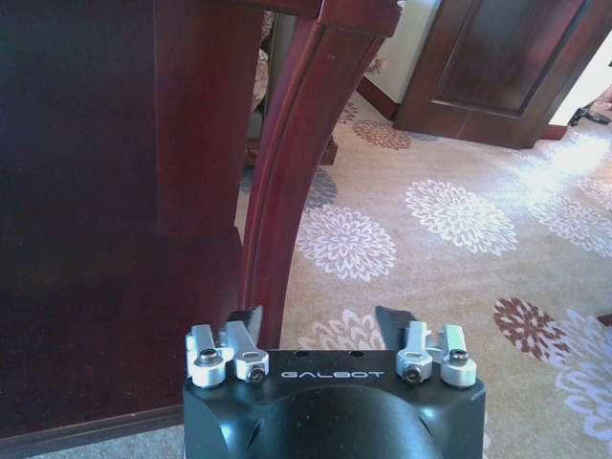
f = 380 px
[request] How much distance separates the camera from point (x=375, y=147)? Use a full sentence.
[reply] The z-distance from the camera to point (x=375, y=147) is 169.9 centimeters.
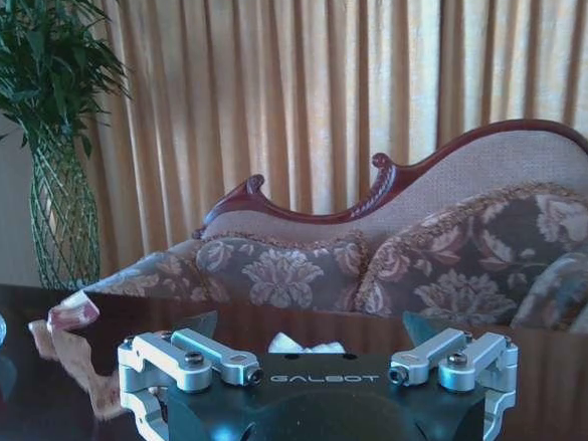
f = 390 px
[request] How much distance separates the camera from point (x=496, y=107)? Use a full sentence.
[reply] The z-distance from the camera to point (x=496, y=107) is 199.9 centimeters.
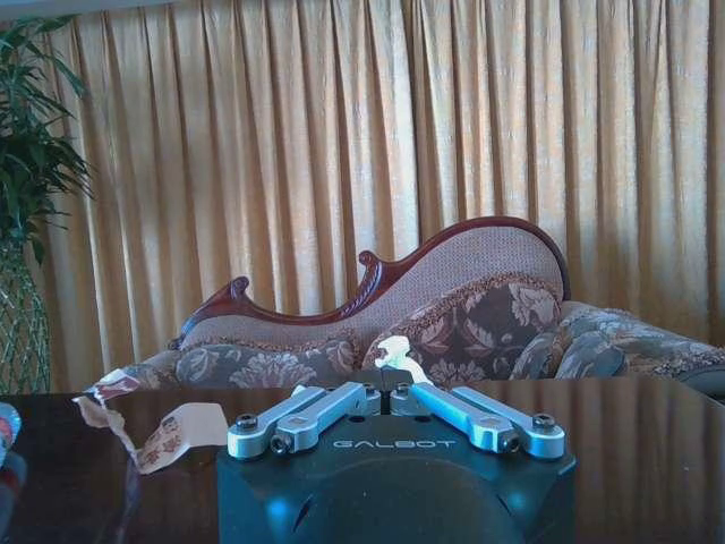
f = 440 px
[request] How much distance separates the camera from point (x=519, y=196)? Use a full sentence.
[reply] The z-distance from the camera to point (x=519, y=196) is 234.0 centimeters.
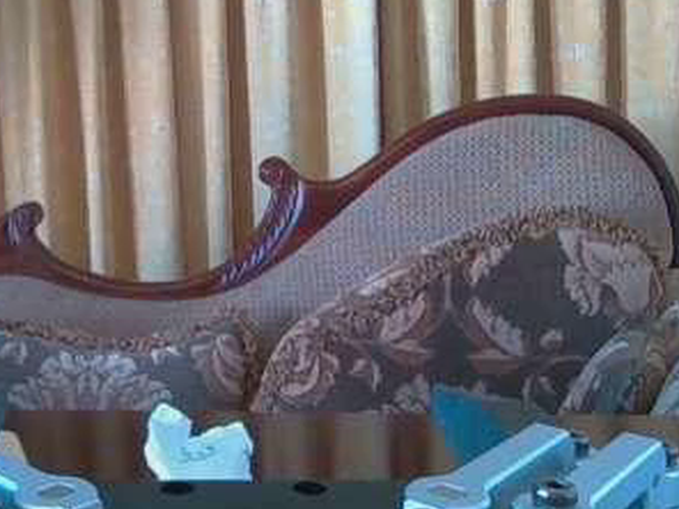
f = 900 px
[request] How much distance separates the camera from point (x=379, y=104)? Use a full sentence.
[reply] The z-distance from the camera to point (x=379, y=104) is 237.6 centimeters.
